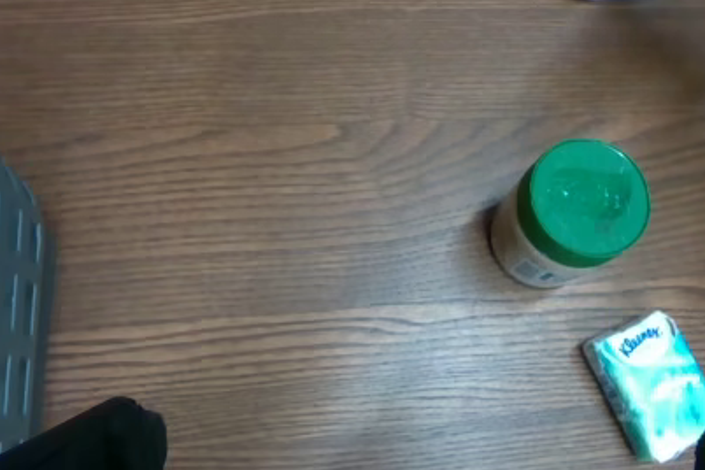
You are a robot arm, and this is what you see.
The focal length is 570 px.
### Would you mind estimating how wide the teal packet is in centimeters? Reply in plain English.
I'd put it at 5.5 centimeters.

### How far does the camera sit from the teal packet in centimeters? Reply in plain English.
About 32.8 centimeters.

